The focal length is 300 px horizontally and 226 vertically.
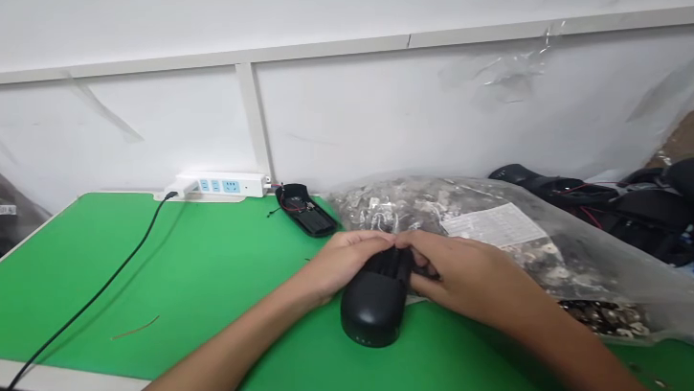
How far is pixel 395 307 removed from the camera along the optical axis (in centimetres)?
33.9

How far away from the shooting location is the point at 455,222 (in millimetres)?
440

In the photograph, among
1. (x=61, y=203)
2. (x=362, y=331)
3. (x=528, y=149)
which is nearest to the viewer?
(x=362, y=331)

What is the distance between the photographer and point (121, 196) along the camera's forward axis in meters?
0.54

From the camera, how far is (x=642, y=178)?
51.8 centimetres

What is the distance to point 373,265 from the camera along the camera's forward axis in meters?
0.38

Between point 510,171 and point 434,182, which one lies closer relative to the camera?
point 434,182

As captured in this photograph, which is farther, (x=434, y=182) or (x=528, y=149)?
(x=528, y=149)

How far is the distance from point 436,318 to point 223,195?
406mm

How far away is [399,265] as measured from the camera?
379 mm

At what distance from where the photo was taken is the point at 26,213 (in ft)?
2.27

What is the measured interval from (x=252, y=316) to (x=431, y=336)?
7.77 inches

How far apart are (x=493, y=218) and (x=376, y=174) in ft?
0.71

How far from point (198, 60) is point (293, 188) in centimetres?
31.4

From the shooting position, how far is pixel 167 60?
0.36 meters

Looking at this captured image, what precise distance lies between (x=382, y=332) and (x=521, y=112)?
0.45 m

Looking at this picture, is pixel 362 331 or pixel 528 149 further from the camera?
pixel 528 149

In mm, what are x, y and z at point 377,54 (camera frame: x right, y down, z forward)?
(41, -258, 408)

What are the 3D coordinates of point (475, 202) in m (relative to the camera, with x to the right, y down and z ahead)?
(0.161, 0.007, 0.462)

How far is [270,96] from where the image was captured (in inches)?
17.74

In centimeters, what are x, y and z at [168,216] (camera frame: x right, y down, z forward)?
(-33.0, 5.6, 51.0)

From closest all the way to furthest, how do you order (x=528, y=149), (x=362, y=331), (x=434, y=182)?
1. (x=362, y=331)
2. (x=434, y=182)
3. (x=528, y=149)

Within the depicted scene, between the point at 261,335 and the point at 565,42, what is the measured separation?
1.832 ft
